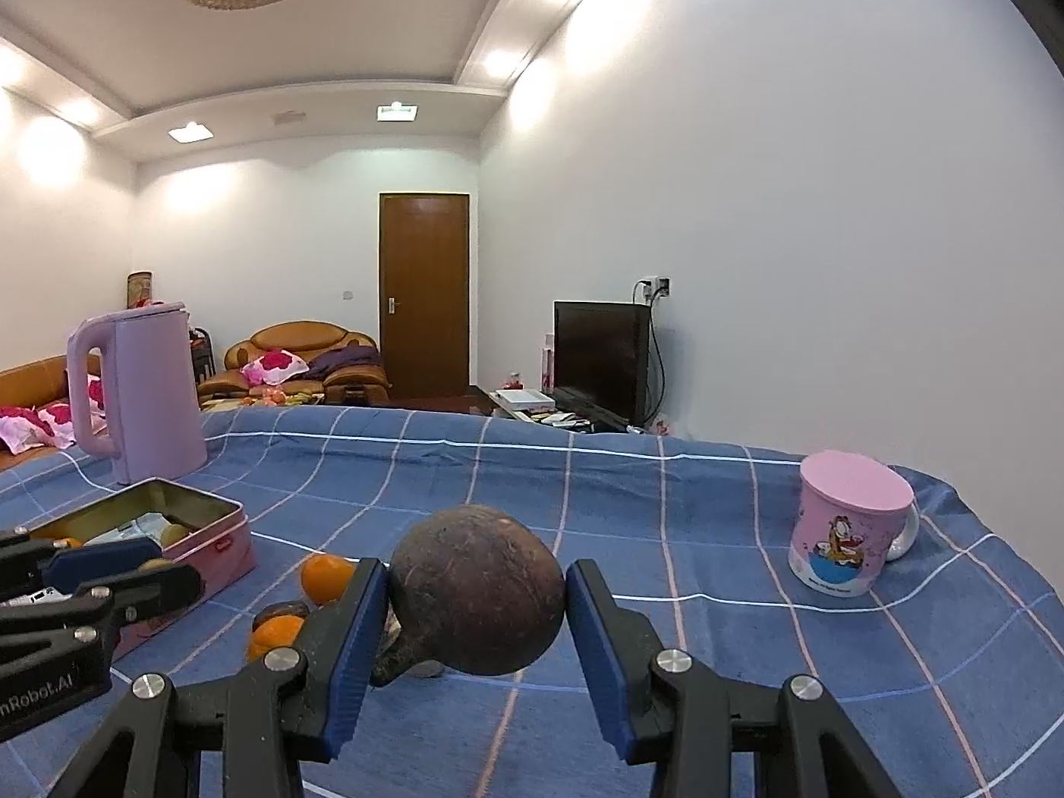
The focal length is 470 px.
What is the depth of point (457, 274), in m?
4.36
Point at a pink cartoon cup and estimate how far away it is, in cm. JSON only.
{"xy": [857, 520], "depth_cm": 23.6}
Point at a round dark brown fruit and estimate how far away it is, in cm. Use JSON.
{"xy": [474, 582], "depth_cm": 10.4}
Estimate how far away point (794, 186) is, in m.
0.86
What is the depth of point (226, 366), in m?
3.60
